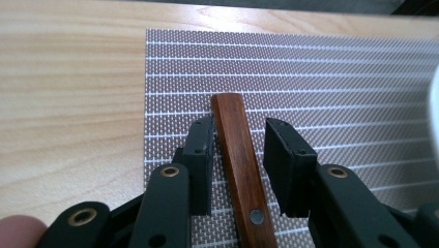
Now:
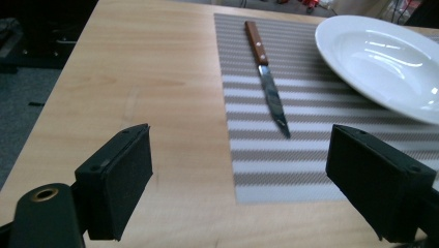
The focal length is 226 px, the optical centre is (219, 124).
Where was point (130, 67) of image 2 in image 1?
out of view
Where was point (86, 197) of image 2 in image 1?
on the gripper
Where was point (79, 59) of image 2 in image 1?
out of view
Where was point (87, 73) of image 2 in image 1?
out of view
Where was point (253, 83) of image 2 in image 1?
out of view
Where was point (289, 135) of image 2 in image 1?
out of view
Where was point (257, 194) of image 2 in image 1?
out of view
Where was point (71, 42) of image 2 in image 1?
out of view
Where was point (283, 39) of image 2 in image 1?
[314, 105]
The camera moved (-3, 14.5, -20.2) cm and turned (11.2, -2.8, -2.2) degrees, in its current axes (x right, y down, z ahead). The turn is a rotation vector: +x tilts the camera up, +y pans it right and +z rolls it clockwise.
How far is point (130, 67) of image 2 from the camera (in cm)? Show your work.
Same point in image 1: out of view, so can't triangulate
Depth by eye ≈ 25.5 cm
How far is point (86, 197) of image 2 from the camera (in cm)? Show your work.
Same point in image 1: it moves with the camera, so can't triangulate
Depth by eye ≈ 6.4 cm
